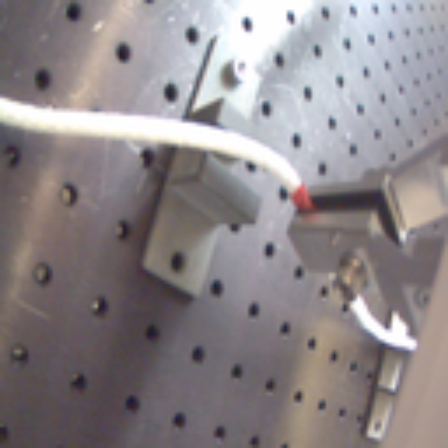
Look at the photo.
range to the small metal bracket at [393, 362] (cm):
26.3
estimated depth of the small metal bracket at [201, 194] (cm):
14.0
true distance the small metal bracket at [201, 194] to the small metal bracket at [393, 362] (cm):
20.8
